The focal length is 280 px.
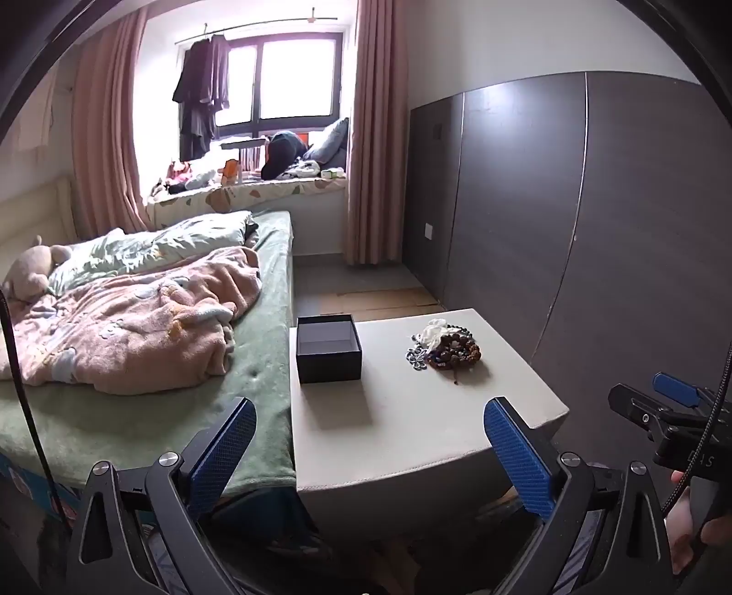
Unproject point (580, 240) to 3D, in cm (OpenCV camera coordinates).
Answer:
(62.5, -22.7, 63.0)

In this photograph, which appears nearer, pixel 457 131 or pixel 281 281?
pixel 281 281

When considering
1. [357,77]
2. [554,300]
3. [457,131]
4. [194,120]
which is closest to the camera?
[554,300]

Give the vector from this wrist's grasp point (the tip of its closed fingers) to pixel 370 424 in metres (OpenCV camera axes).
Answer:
(0.004, 0.117, 0.254)

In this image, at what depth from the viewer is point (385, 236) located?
6.445 ft

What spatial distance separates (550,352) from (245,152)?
8.983ft

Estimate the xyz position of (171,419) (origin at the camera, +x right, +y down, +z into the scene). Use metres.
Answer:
(-0.314, 0.161, 0.350)

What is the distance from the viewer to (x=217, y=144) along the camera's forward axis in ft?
6.662

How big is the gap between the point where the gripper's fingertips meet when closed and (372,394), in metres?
0.317

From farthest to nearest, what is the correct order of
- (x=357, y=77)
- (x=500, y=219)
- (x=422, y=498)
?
(x=357, y=77) > (x=500, y=219) > (x=422, y=498)

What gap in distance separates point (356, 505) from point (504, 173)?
1149 mm

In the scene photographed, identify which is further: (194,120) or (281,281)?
(194,120)

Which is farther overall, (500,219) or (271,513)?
(500,219)

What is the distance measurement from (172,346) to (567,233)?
1030 mm

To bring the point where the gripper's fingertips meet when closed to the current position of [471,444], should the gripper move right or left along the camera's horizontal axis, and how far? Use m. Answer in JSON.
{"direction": "right", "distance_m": 0.144}

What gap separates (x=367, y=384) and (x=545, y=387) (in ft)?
1.065

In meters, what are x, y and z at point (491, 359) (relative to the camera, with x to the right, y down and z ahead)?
(0.240, 0.081, 0.507)

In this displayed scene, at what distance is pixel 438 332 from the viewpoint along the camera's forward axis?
540mm

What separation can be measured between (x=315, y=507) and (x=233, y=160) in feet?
6.809

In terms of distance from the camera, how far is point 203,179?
6.286 ft

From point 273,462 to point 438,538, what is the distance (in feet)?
1.758

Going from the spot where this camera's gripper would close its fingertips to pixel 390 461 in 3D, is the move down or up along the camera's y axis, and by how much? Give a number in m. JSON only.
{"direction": "down", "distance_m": 0.149}

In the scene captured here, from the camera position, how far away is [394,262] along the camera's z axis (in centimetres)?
217.7

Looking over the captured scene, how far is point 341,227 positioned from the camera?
196.3cm

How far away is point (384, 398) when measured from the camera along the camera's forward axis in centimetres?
43.0

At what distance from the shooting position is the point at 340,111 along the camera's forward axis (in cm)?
224.0

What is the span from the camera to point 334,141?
183.5cm
